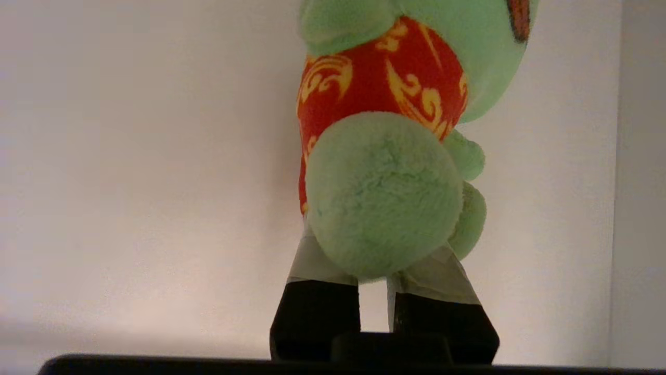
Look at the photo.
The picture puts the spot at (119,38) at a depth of 19.2 cm.
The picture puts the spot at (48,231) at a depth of 17.3 cm.
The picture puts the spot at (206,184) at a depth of 19.6 cm.
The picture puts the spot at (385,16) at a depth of 10.3 cm.
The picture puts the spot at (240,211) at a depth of 19.9 cm.
